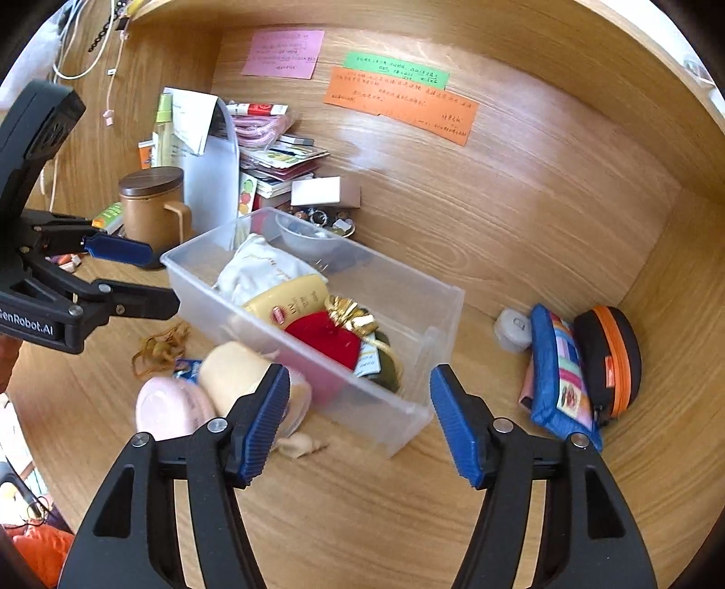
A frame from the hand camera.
Give the depth of the pink round case at pixel (168, 408) relative to the camera.
=> about 13 cm
Give the depth of the blue pouch at pixel (562, 376) relative to the camera.
=> about 23 cm
Give the depth of the gold bow at pixel (353, 316) relative to the camera.
=> about 23 cm
Give the depth of the brown lidded mug at pixel (154, 204) relative to the camera.
=> about 24 cm
Give the depth of the white cloth pouch at pixel (258, 272) relative to the camera.
=> about 27 cm
Give the depth of the cream ribbon roll at pixel (231, 372) relative to the camera.
=> about 17 cm
I'd like to know which is nearer the camera: the yellow tube at pixel (290, 301) or the surface at (323, 442).
=> the surface at (323, 442)
